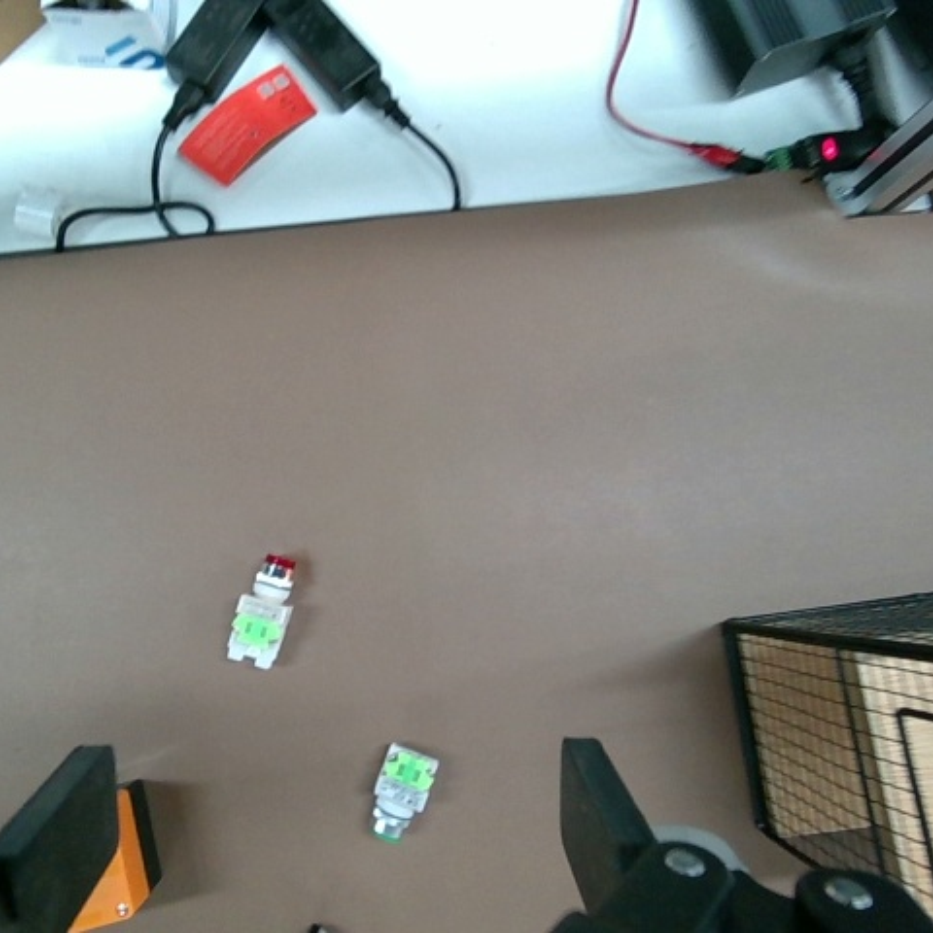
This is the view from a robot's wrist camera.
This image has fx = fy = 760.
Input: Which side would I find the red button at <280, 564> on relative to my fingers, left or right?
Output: left
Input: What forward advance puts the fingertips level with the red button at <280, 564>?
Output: 405 mm
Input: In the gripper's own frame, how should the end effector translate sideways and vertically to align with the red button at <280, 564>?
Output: left 74 mm, then down 41 mm
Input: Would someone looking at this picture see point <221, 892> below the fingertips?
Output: yes
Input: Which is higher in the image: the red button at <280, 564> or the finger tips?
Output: the red button at <280, 564>
